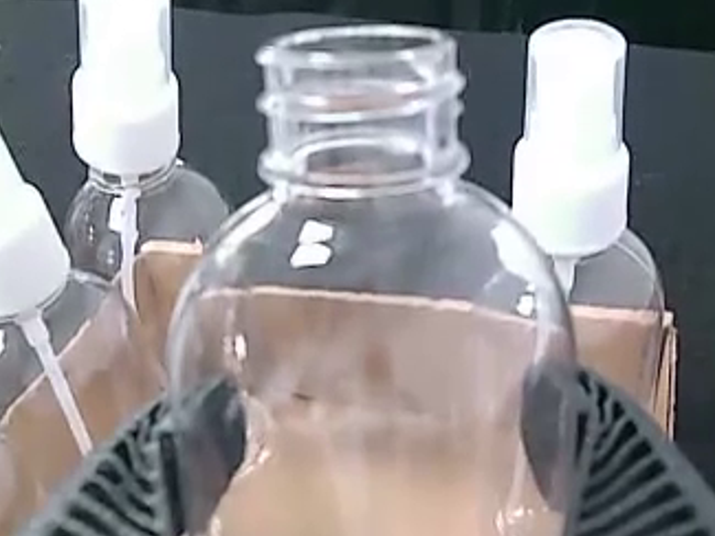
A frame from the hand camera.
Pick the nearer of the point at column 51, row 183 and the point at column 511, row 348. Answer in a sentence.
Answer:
The point at column 511, row 348 sits closer.
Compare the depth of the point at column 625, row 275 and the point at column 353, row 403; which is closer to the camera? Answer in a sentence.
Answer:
The point at column 353, row 403 is closest.
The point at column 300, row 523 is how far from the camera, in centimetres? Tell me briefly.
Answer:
Depth: 11.0 centimetres.
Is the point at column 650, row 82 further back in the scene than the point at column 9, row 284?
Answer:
yep
